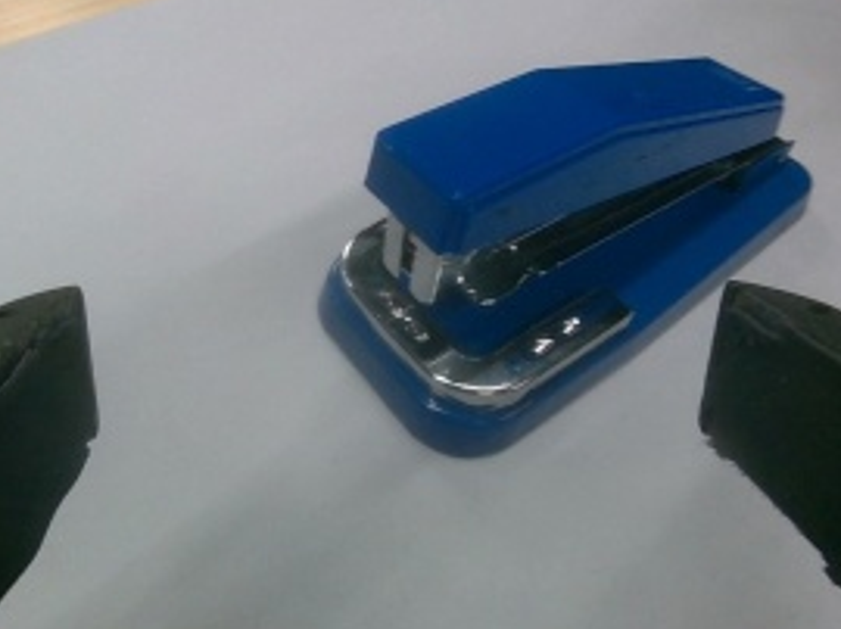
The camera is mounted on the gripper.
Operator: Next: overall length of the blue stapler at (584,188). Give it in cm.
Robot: ~11.5 centimetres
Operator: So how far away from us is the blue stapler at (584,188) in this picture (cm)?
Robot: ~12.6 centimetres
